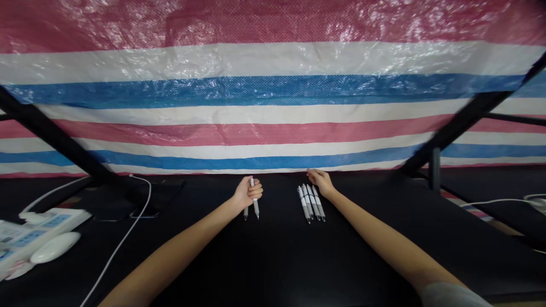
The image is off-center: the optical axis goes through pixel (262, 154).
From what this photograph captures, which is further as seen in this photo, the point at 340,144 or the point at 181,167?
the point at 181,167

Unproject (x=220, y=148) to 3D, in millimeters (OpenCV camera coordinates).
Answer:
(-115, -20, 368)

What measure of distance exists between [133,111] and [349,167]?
67.1cm

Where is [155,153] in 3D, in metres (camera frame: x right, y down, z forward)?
(-0.313, -0.001, 0.394)

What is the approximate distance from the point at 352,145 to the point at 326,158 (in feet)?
0.292

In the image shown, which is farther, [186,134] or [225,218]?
[186,134]

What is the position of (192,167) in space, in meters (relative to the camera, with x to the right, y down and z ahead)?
(-0.226, 0.056, 0.434)

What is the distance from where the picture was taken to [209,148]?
1.199ft

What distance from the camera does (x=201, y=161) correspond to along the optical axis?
0.407 meters

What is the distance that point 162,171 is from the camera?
18.39 inches

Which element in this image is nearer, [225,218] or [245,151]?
[225,218]

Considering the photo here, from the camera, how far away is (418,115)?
1.143 ft

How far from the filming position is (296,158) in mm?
416

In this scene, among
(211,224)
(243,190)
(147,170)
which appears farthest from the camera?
(147,170)

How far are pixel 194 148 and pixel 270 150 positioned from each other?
0.207m

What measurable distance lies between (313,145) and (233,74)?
28.9 cm

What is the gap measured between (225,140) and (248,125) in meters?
0.080

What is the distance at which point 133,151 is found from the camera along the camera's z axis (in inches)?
15.46

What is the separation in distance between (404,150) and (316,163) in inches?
12.71

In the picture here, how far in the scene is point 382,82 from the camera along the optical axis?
10.34 inches

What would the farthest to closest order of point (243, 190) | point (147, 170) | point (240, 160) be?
1. point (147, 170)
2. point (240, 160)
3. point (243, 190)

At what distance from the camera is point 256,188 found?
38.0cm

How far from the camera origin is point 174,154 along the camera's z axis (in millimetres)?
388
